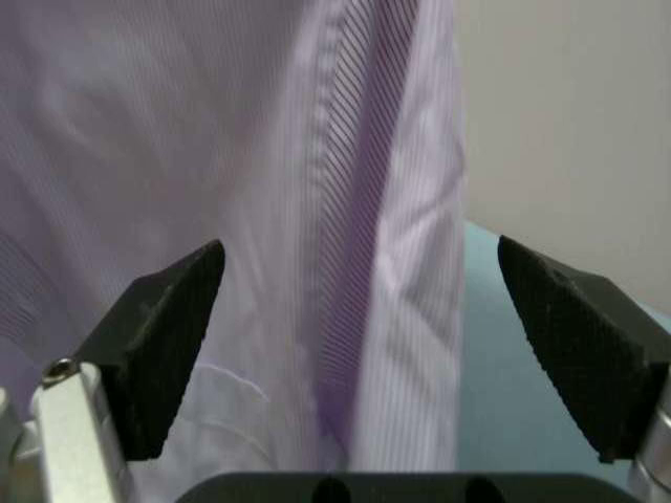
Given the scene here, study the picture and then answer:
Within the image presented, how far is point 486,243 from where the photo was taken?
1.612 feet

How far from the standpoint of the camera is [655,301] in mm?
420
